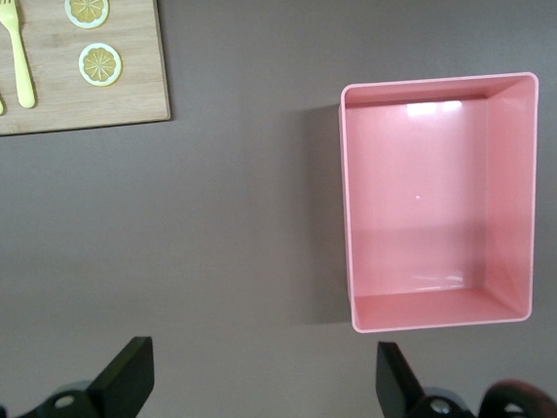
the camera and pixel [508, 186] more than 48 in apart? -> No
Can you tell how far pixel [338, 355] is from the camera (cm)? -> About 61.3 cm.
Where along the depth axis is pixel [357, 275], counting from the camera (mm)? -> About 590 mm from the camera.
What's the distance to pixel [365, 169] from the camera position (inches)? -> Around 22.2 in.
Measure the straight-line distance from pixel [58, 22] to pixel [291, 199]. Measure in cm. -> Around 41.3 cm.
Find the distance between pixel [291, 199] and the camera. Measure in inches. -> Somewhere near 22.7 in.
